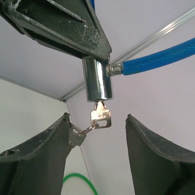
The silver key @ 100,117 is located 0.3 centimeters from the end effector's fingertips.
